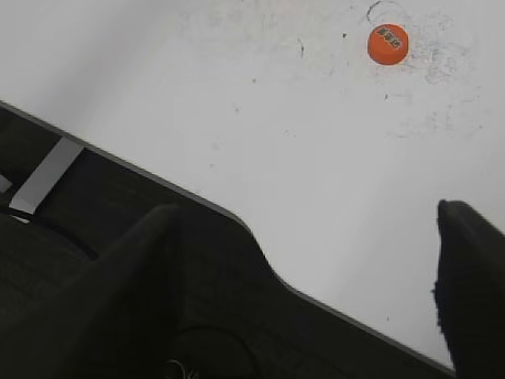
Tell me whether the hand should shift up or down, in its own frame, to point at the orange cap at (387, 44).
down
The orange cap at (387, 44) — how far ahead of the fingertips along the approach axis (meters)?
0.279 m
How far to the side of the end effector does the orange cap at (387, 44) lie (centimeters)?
right: 6.1 cm
